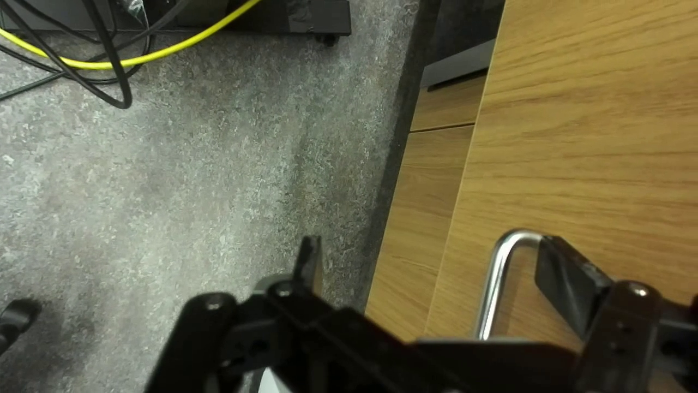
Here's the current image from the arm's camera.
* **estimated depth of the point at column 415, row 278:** 69.4cm.
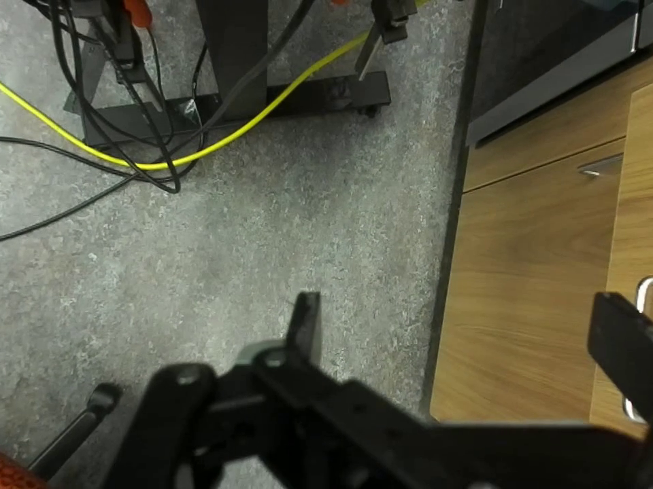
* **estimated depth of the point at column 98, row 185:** 105.3cm.
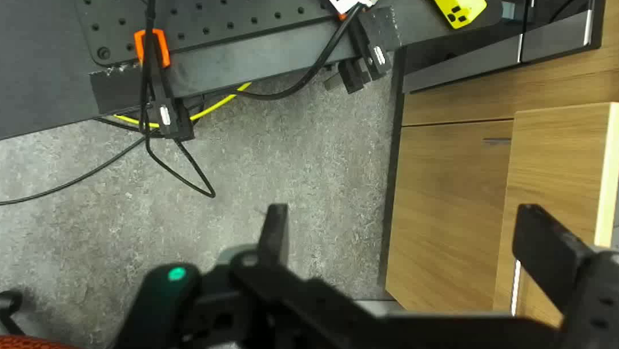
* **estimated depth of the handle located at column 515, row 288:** 51.2cm.
